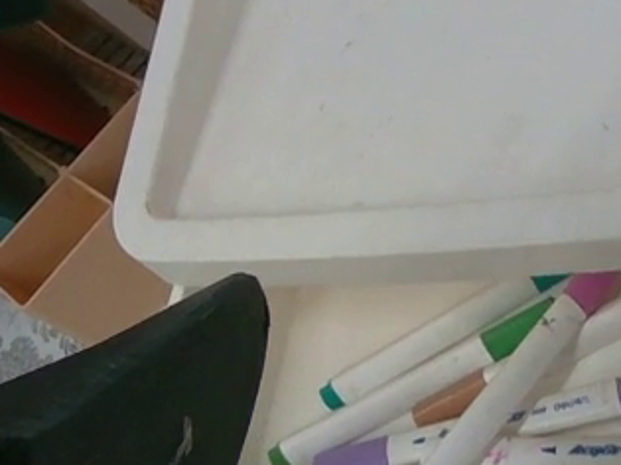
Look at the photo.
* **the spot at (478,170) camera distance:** 264 mm
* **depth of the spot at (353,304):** 360 mm
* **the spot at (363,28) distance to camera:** 323 mm
